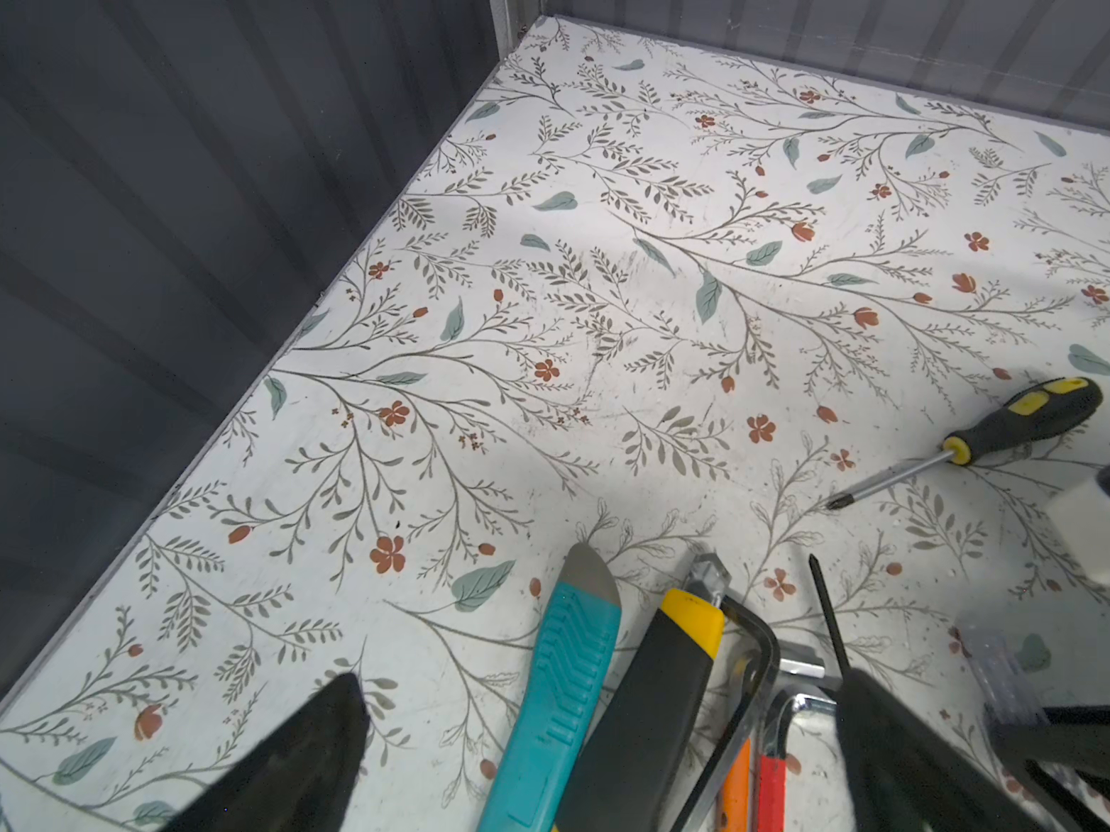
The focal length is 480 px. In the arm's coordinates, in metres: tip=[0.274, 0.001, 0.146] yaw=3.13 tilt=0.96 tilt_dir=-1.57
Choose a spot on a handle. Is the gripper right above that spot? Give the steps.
Handle: pixel (632, 752)
Spot straight below the gripper: (599, 704)
Offset right in the picture ≈ 0.013 m
Offset up in the picture ≈ -0.016 m
Picture right, in the arm's axes = (cos(yaw), sin(yaw)) = (cos(3.13), sin(3.13)) = (-1.000, 0.012)
Picture up, in the arm's axes = (-sin(yaw), cos(yaw)) = (-0.012, -1.000)
Move = offset right × picture right + offset up × picture up = 0.013 × (-1.000, 0.012) + (-0.016) × (-0.012, -1.000) = (-0.013, 0.016) m
Goal = tip + move = (0.274, 0.001) + (-0.013, 0.016) = (0.261, 0.017) m
Length of the move = √((-0.013)² + 0.016²) = 0.021 m
Lined up (within 0.02 m)? 0.021 ≥ 0.02, so no
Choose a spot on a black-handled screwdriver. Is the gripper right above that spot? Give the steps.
Black-handled screwdriver: pixel (1054, 406)
Spot straight below the gripper: (599, 704)
Offset right in the picture ≈ 0.237 m
Offset up in the picture ≈ 0.125 m
Picture right, in the arm's axes = (cos(yaw), sin(yaw)) = (cos(3.13), sin(3.13)) = (-1.000, 0.012)
Picture up, in the arm's axes = (-sin(yaw), cos(yaw)) = (-0.012, -1.000)
Move = offset right × picture right + offset up × picture up = 0.237 × (-1.000, 0.012) + 0.125 × (-0.012, -1.000) = (-0.238, -0.122) m
Goal = tip + move = (0.274, 0.001) + (-0.238, -0.122) = (0.036, -0.121) m
Length of the move = √((-0.238)² + (-0.122)²) = 0.267 m
Lined up (within 0.02 m)? 0.267 ≥ 0.02, so no
